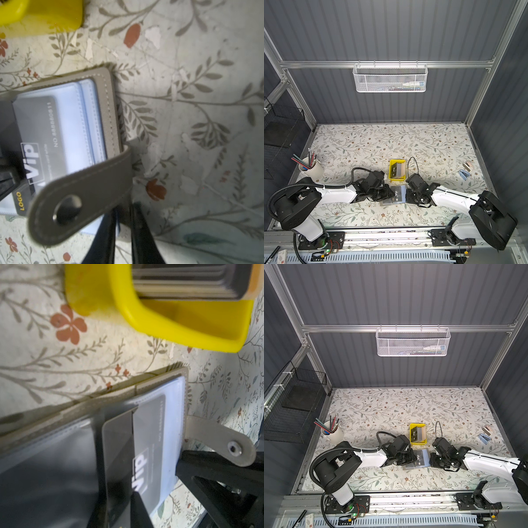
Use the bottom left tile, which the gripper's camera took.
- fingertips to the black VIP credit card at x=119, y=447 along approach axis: 0.3 in
